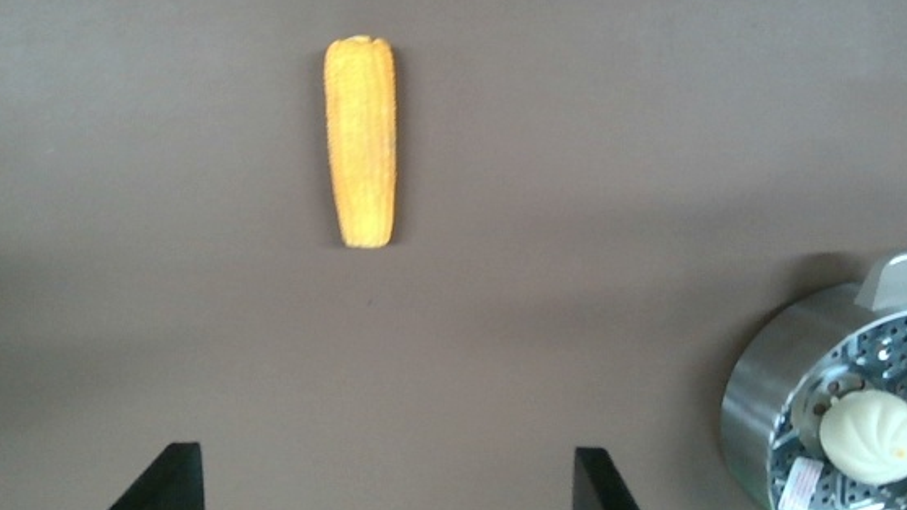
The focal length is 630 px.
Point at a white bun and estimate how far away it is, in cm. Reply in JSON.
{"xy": [871, 432], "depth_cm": 51.5}
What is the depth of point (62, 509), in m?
0.54
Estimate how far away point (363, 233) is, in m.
0.47
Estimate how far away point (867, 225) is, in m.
0.53
